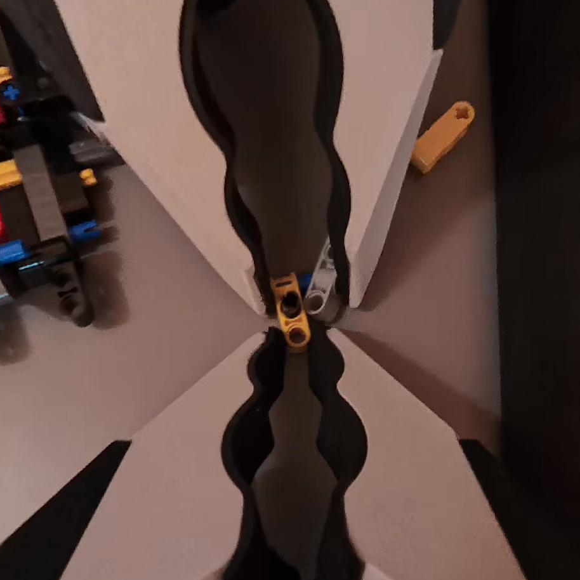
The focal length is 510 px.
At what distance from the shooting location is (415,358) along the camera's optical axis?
152 millimetres

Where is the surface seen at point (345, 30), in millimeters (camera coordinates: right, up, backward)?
(11, 46, -109)

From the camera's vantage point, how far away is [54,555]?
68 millimetres

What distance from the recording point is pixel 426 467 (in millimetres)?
84

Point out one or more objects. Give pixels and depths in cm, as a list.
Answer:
- grey beam (322, 289): 15.2 cm
- small yellow connector (290, 309): 15.0 cm

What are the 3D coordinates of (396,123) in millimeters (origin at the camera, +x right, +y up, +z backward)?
(23, 33, -119)

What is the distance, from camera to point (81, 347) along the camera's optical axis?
0.153 meters

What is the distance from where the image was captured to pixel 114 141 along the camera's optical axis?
4.64 inches

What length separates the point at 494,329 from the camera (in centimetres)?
15.5

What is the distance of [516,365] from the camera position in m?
0.140

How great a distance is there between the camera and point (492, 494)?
0.079 meters
